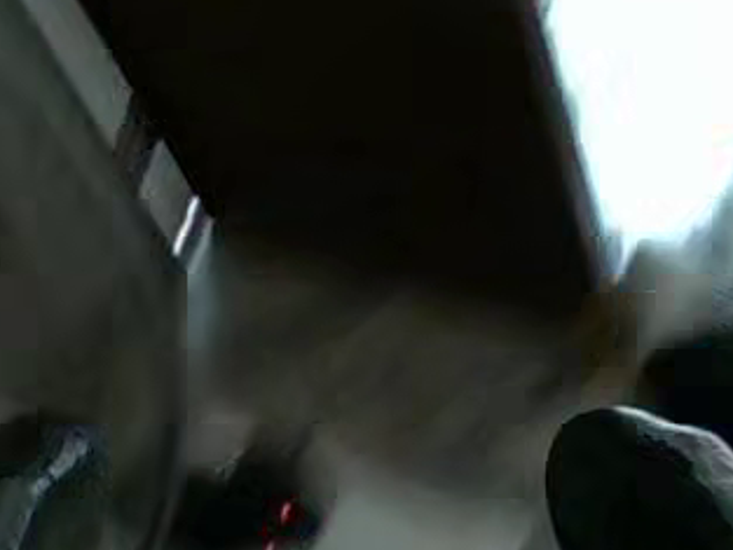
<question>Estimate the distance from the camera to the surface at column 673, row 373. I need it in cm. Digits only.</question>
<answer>90.9</answer>
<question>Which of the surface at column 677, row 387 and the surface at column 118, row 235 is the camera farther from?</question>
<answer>surface at column 677, row 387</answer>
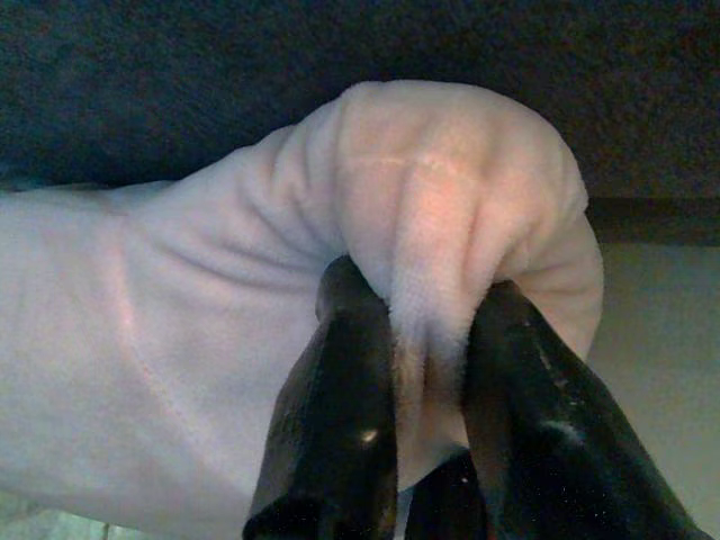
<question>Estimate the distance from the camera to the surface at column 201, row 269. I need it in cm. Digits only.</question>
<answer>11.5</answer>
